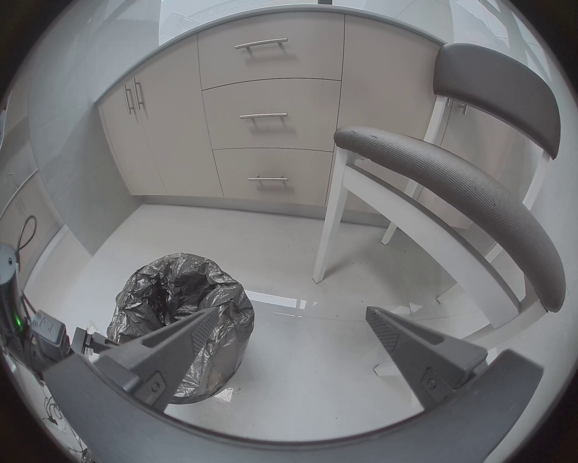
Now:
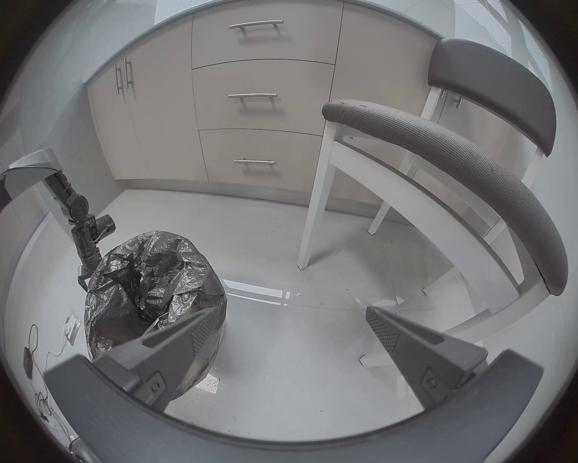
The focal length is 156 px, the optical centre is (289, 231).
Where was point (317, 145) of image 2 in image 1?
[329, 161]
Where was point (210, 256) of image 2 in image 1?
[228, 271]
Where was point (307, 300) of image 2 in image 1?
[323, 311]
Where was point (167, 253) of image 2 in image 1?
[196, 275]
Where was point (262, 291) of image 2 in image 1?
[279, 304]
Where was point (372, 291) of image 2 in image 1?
[386, 302]
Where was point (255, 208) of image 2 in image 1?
[270, 222]
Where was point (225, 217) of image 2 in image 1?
[241, 232]
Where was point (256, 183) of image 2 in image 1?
[271, 199]
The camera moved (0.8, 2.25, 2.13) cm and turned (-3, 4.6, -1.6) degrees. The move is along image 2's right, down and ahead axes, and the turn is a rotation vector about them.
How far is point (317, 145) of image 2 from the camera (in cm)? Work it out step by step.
Match in image 1: (329, 161)
Lens distortion: too large to triangulate
Depth by eye: about 47.8 cm
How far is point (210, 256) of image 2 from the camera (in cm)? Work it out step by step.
Match in image 1: (228, 271)
Lens distortion: too large to triangulate
Depth by eye: about 50.1 cm
